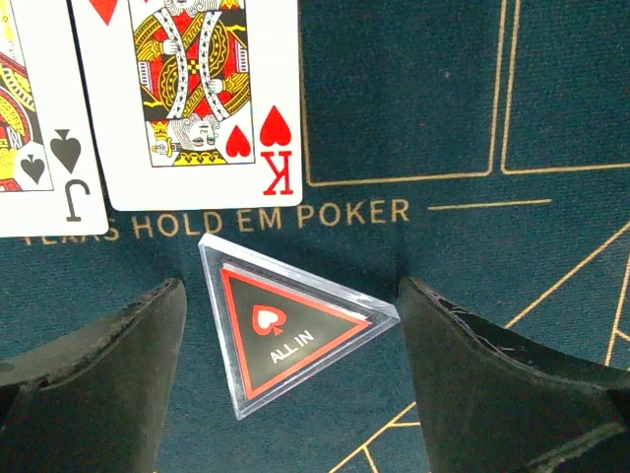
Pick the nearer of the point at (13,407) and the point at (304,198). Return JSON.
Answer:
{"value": "point at (13,407)"}
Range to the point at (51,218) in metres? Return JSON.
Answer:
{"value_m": 0.137}
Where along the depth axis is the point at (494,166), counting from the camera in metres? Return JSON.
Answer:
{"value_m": 0.138}
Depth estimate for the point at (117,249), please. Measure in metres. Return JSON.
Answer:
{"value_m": 0.143}
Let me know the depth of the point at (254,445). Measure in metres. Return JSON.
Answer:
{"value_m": 0.175}
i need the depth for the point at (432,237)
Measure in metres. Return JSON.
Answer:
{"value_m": 0.146}
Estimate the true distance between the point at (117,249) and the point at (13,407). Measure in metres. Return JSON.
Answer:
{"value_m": 0.096}
